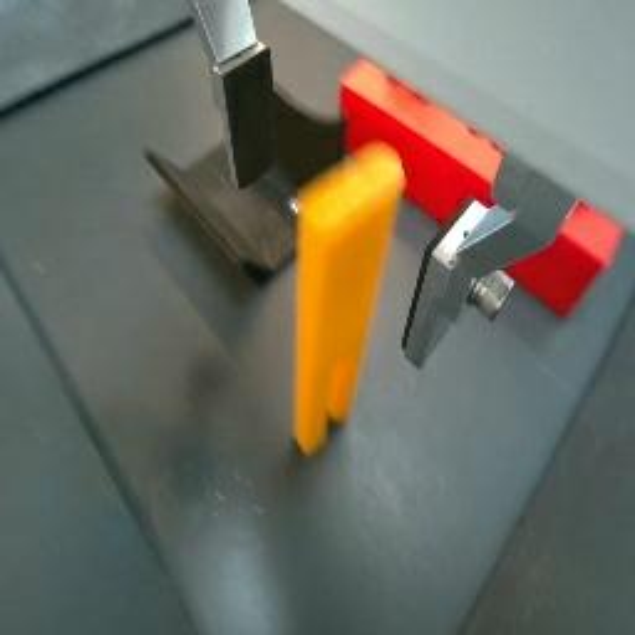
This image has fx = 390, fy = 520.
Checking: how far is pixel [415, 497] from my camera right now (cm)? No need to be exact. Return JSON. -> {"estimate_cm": 24}
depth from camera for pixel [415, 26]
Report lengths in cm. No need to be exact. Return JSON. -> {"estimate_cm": 8}
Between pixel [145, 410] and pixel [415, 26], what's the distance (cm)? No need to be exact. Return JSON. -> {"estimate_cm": 24}
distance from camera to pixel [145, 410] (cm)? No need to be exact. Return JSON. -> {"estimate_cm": 25}
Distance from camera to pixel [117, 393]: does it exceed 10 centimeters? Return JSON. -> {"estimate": true}
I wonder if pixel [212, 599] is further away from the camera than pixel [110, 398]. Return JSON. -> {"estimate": false}
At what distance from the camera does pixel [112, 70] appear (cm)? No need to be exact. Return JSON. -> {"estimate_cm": 42}
